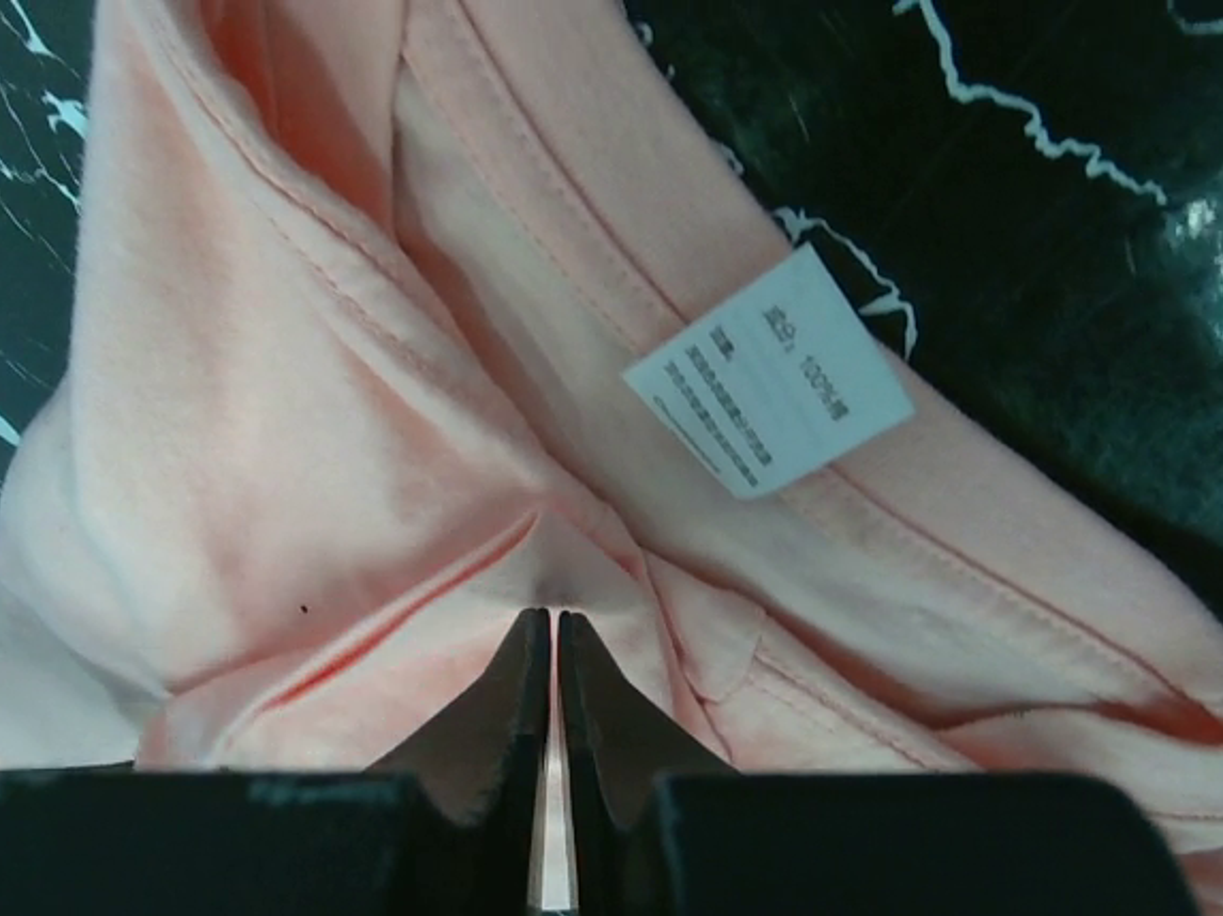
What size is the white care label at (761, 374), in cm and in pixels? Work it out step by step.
Physical size ≈ 2.6 cm
Edges: (716, 310), (824, 463)
Apparent size = √((824 - 716)² + (463 - 310)²) = 187 px
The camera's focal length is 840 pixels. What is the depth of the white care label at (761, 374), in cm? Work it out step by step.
Depth = focal length · physical size / apparent size = 840 · 2.6 / 187 = 11.7 cm
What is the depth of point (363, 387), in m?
0.140
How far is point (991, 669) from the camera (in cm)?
13.7
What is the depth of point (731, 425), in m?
0.120
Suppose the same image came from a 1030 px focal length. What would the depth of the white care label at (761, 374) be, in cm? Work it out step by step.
Depth = focal length · physical size / apparent size = 1030 · 2.6 / 187 = 14.3 cm
